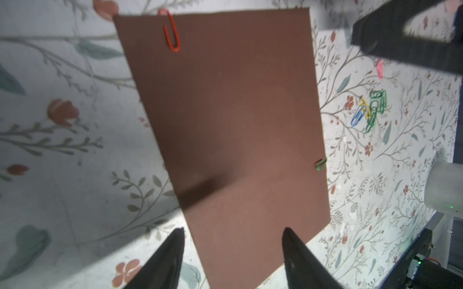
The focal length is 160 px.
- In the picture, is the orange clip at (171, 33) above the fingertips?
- Yes.
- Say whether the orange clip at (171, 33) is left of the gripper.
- Yes.
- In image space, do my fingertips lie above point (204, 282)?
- Yes.
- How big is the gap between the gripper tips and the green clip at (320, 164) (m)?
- 0.125 meters.
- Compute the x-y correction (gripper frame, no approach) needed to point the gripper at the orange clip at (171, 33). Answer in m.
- 0.035 meters left, 0.099 meters up.
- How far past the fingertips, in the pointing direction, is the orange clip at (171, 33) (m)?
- 0.051 meters.
